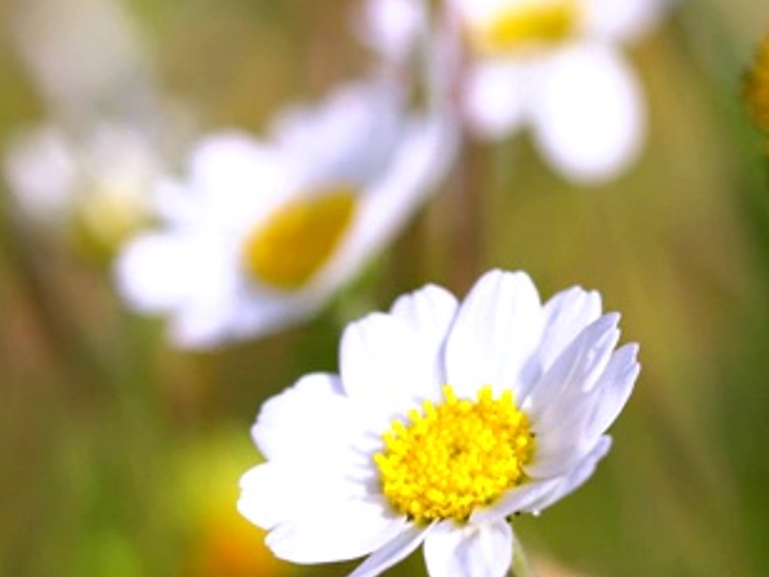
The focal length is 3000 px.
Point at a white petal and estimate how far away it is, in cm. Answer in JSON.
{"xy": [335, 535], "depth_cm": 14.0}
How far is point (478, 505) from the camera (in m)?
0.14
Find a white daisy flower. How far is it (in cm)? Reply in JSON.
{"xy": [443, 430], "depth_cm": 14.4}
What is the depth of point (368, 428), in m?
0.15
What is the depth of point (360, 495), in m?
0.14
